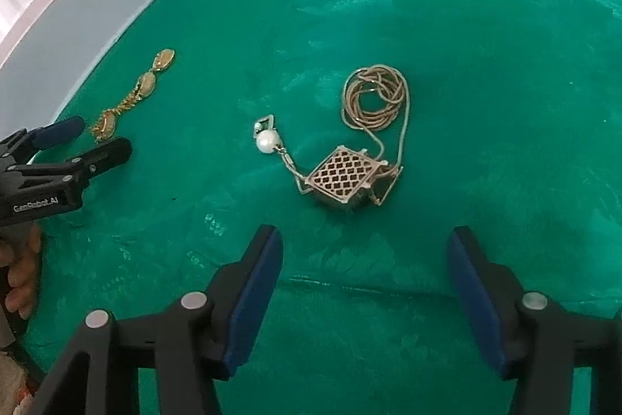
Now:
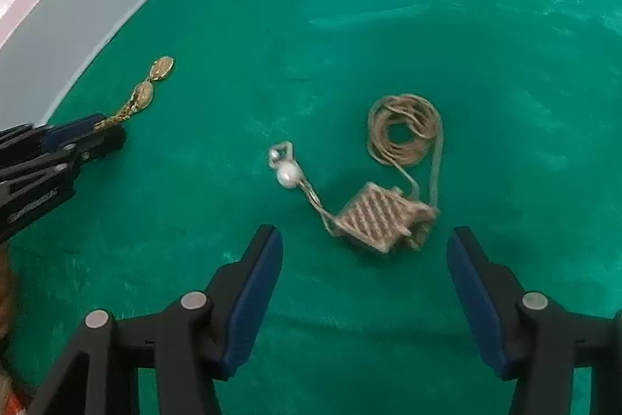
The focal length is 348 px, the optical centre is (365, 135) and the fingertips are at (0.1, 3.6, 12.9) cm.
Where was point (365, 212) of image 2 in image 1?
[332, 171]
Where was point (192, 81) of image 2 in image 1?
[191, 70]
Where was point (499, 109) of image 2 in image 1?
[469, 76]
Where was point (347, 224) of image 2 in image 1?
[315, 182]
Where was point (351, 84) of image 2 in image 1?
[331, 61]
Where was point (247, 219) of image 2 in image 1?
[233, 186]
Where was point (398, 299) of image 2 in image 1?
[364, 255]
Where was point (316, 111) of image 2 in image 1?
[299, 87]
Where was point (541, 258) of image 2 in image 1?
[510, 217]
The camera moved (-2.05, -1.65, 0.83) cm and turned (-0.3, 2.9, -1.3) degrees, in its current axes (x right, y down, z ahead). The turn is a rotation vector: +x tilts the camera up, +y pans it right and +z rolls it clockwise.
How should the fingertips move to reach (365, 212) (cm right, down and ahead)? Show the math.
In image 1: (332, 171)
Lens distortion: small
Without the rotation = (332, 171) rotated by (0.3, -2.9, 1.3) degrees = (313, 168)
Disparity in x = 313 − 365 = -52 px
Pixels from centre = 313 − 365 = -52 px
Depth = (focal length × move right − pixels from centre × move ahead) ÷ disparity = (348 × (-2.05) − (-52) × 0.83) ÷ (-52) = (-713.4 − (-43.16)) ÷ (-52) = -670.24 ÷ (-52) = 12.9 cm
Right of the camera = (x − centre x) × depth ÷ focal length = (365 − 365) × 12.9 ÷ 348 = 0.0 cm
Down from the camera = (y − centre y) × depth ÷ focal length = (212 − 135) × 12.9 ÷ 348 = 2.9 cm
Offset = (right, down, depth) − fingertips = (0.0, 2.9, 12.9) − (0.1, 3.6, 12.9) = (-0.1, -0.7, 0.0) cm
Would closing now pinch that exact spot? yes
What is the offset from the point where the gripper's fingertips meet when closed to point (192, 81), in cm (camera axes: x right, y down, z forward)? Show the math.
In image 1: (191, 70)
Lens distortion: too large to triangulate
Estimated depth ≈ 21.8 cm
Right of the camera ≈ -12.0 cm
Down from the camera ≈ -3.7 cm
Offset = (right, down, depth) − fingertips = (-12.0, -3.7, 21.8) − (0.1, 3.6, 12.9) = (-12.1, -7.3, 8.9) cm
Would closing now pinch that exact spot? no
